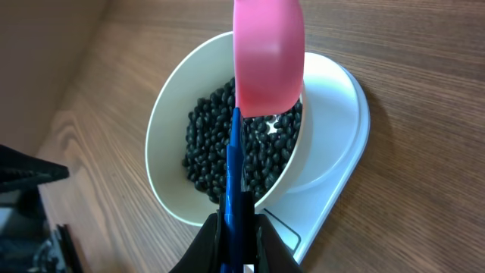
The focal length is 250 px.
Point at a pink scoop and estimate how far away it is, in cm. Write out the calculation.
Position in the image: (268, 19)
Edge pixels: (235, 58), (303, 58)
Size in the image = 303 - 235 = 68 px
True size ≈ 3.4 cm
Depth = focal length · true size / size in the image = 250 · 3.4 / 68 = 12.5 cm
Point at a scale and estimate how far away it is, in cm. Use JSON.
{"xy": [337, 110], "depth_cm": 21.0}
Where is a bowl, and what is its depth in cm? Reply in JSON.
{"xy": [204, 71], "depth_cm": 24.8}
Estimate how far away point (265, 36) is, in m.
0.114
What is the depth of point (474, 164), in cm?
18.0
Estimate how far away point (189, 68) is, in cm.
24.0
